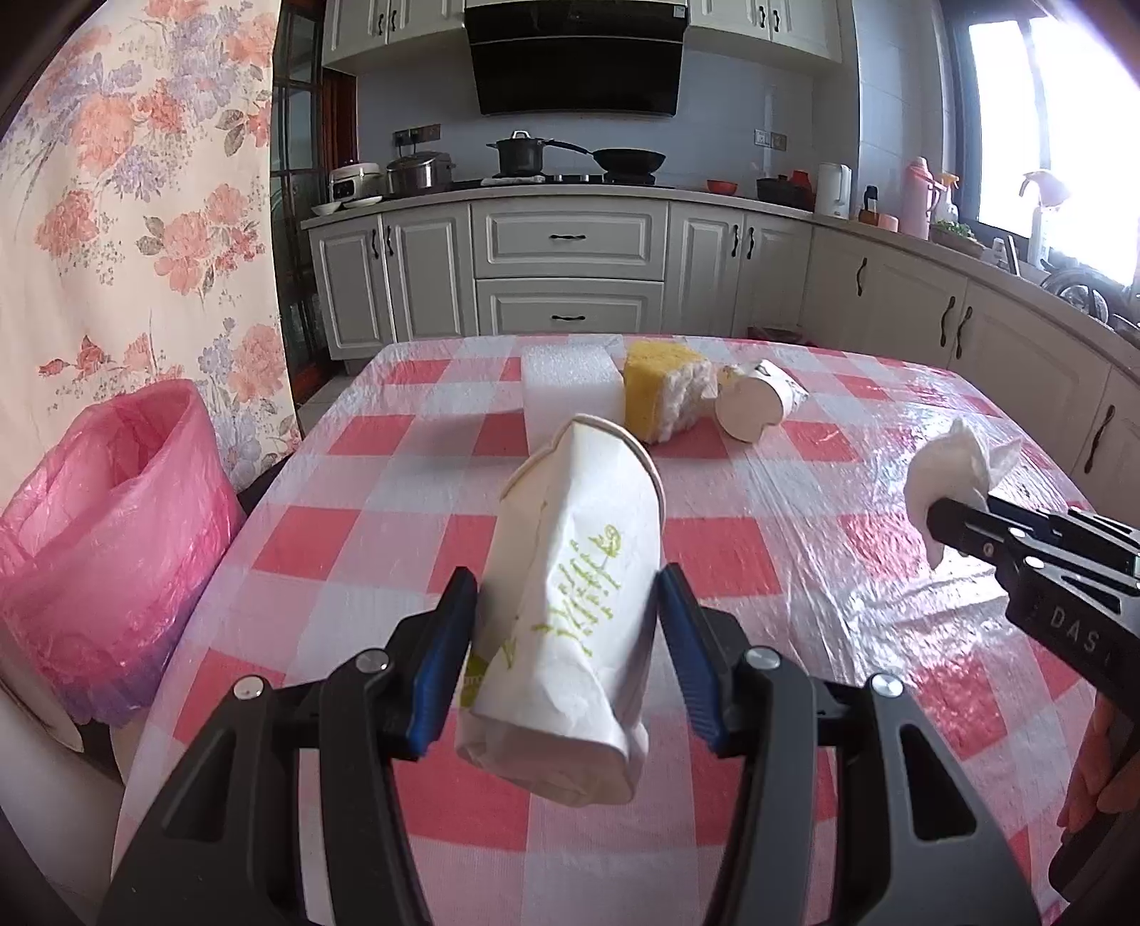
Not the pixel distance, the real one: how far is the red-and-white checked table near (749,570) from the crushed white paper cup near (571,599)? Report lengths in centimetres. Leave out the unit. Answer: 15
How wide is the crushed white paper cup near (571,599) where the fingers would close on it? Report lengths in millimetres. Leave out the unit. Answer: 44
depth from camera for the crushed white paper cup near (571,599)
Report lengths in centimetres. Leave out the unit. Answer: 9
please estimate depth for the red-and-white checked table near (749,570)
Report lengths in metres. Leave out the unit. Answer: 0.20
